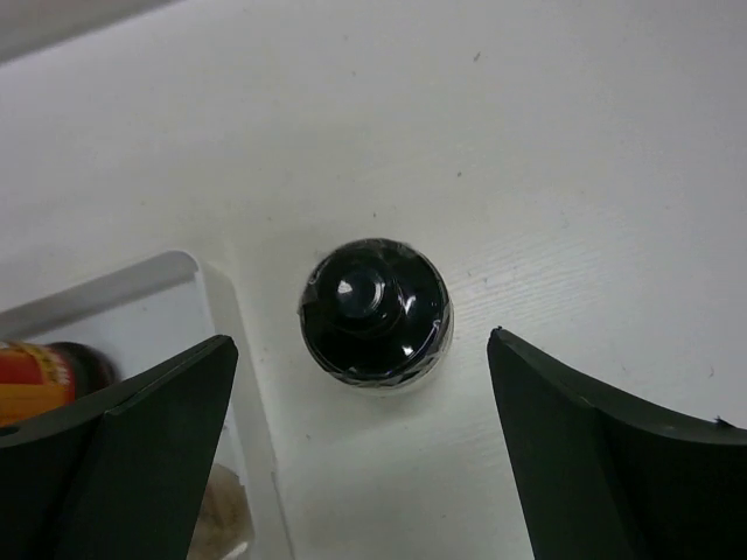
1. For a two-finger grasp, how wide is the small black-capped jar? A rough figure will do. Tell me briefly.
Side to side, the width of the small black-capped jar is about 6 centimetres.
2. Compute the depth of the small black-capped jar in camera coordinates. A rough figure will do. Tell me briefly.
The range from the camera to the small black-capped jar is 14 centimetres.
